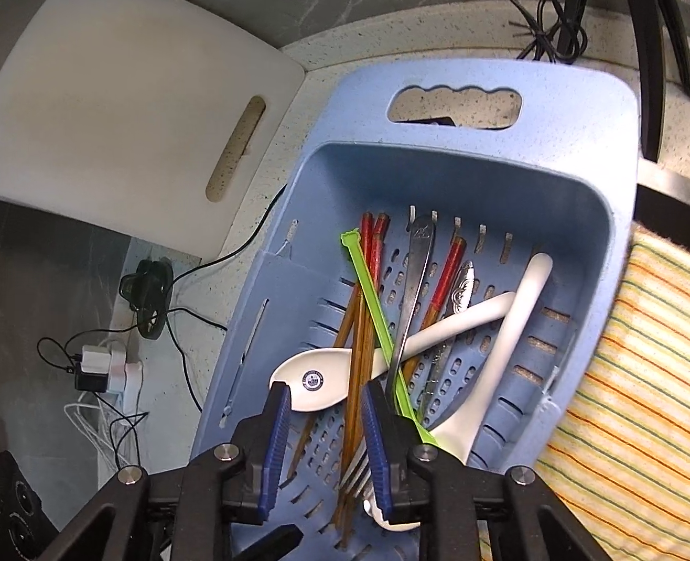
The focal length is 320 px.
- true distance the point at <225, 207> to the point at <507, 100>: 12.6 inches
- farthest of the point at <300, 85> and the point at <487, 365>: The point at <300, 85>
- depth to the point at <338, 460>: 8.3 inches
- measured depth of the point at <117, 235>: 20.1 inches
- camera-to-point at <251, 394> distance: 8.6 inches
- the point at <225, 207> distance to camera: 14.4 inches
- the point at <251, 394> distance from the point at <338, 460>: 3.2 inches
